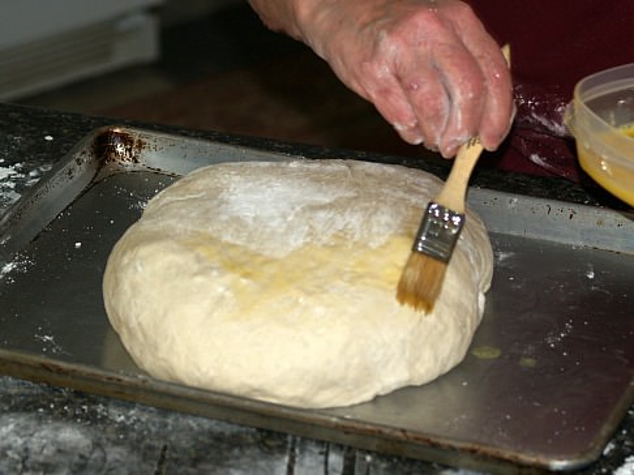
Input: I need the width of the pastry brush. Report lengths in centimeters. Digits only.
Output: 3
Input: I need the width of the brush bristles. Report lengths in centimeters. Digits only.
Output: 3
Input: Please tell me the depth of the brush bristles as seen from the camera. Report lengths in centimeters. Digits only.
Output: 120
Input: Pick the larger object: the pastry brush or the wooden brush handle at (463, 167).
Output: pastry brush
Input: Tell me the distance from the viewpoint to the bread dough at (291, 283). Report lengths in centimeters. Digits only.
Output: 120
Input: Along its longest axis, how long is the bread dough at (291, 283)? Report lengths in centimeters. Digits only.
Output: 27
